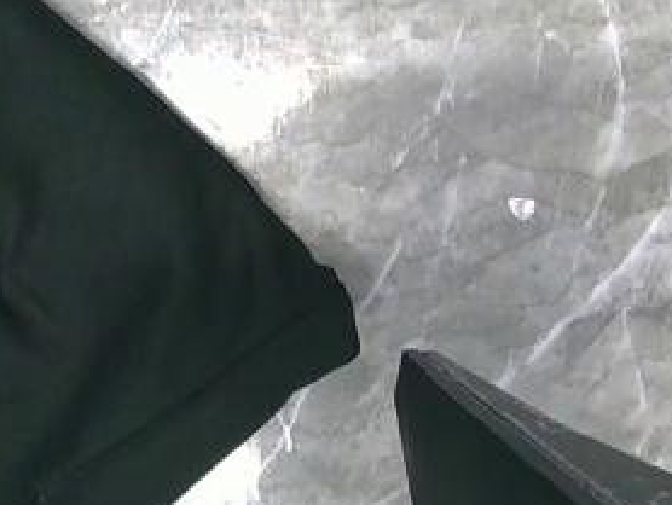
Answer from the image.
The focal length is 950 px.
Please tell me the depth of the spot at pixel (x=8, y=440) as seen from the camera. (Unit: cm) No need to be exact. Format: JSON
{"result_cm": 25}
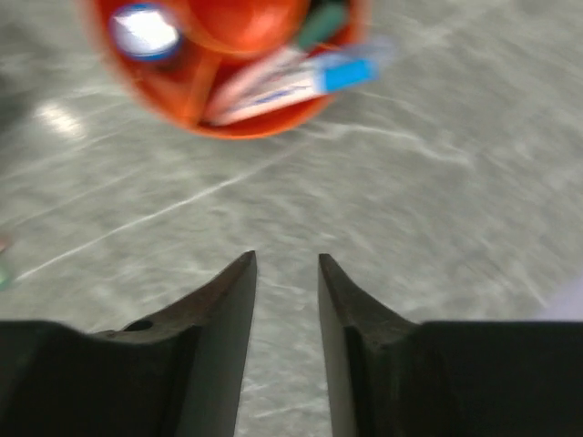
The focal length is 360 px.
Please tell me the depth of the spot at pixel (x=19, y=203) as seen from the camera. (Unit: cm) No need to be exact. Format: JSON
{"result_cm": 29}
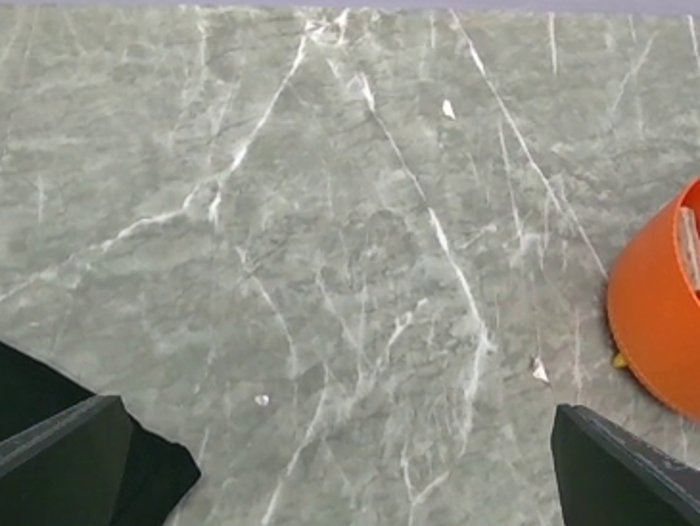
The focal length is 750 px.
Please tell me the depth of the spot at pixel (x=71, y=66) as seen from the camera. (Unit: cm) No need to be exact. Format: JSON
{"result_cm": 47}
